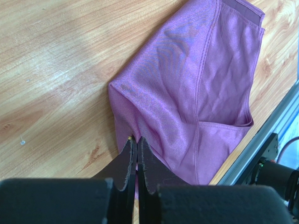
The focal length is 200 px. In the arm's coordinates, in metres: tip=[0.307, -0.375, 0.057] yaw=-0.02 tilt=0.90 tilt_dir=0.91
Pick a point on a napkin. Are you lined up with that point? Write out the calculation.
Napkin: pixel (198, 93)
Going straight down, the gripper lands at: (107, 126)
Gap right in the image ~ 0.129 m
Gap up in the image ~ 0.025 m
Image right, in the arm's axes = (cos(yaw), sin(yaw)) = (cos(-0.02), sin(-0.02)) = (1.000, -0.020)
Image up, in the arm's axes = (-sin(yaw), cos(yaw)) = (0.020, 1.000)
Move = gap right * image right + gap up * image up = 0.129 * (1.000, -0.020) + 0.025 * (0.020, 1.000) = (0.130, 0.022) m
New position = tip + move = (0.307, -0.375) + (0.130, 0.022) = (0.437, -0.353) m
Length of the move = sqrt(0.130**2 + 0.022**2) = 0.132 m
Lined up (within 0.02 m)? 0.132 >= 0.02, so no
